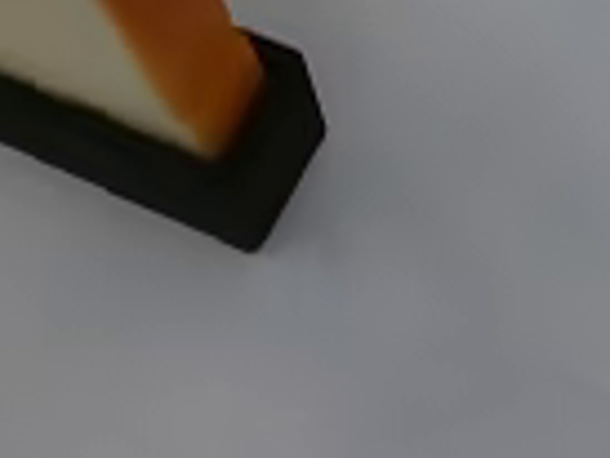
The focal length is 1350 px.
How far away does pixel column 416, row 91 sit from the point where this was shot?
About 27.8 centimeters.
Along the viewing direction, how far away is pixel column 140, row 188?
26.8 centimeters, roughly.
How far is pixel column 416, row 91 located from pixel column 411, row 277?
Best guess: 4.1 centimeters.
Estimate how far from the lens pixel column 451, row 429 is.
25.3 centimeters, roughly.
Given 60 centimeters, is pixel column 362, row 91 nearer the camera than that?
yes
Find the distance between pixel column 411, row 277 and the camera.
Its depth is about 26.5 centimeters.
